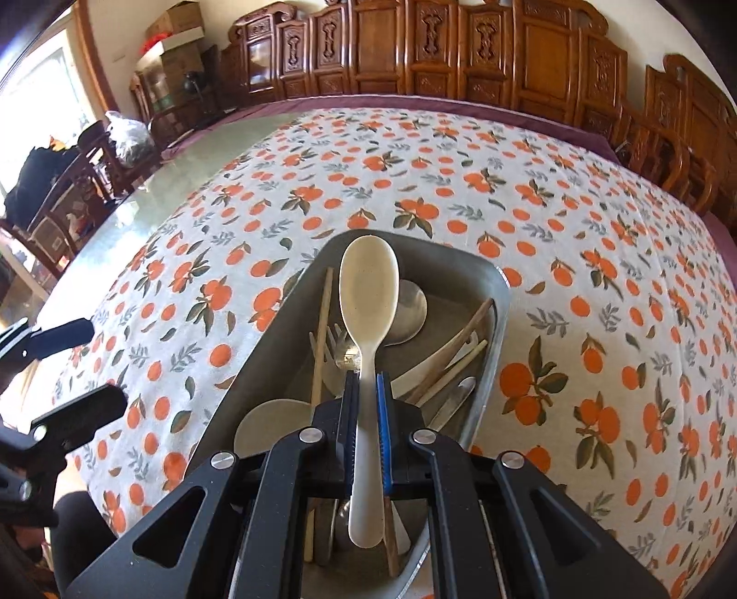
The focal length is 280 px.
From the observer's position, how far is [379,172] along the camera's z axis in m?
0.33

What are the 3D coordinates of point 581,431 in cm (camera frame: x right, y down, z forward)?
(14.8, 8.3, 14.1)

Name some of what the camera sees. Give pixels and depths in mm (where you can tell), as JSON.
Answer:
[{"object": "grey rectangular metal tray", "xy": [500, 295], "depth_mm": 160}, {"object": "round metal spoon bowl", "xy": [410, 307], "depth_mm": 192}, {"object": "long cream-coloured plastic spoon", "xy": [369, 295], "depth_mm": 148}, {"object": "silver metal fork", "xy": [348, 358]}]

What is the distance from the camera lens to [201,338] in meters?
0.22

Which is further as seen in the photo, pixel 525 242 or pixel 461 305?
pixel 525 242

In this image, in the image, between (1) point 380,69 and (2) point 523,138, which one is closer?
(2) point 523,138

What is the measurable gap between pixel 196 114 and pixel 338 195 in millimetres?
1628

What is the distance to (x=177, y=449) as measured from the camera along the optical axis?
0.543 ft

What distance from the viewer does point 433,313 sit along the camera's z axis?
20.4 cm

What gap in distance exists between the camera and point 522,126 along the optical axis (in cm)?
66.6

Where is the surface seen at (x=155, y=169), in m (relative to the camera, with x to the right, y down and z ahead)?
(-1.253, -0.834, 1.171)

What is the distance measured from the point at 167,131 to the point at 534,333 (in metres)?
1.82

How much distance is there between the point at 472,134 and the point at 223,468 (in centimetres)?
52.4

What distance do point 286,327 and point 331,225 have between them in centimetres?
15.0

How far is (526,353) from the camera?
0.591 ft

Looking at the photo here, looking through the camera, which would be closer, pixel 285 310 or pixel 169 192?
pixel 285 310

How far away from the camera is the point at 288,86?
3.602 feet

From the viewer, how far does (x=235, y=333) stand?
0.22 meters
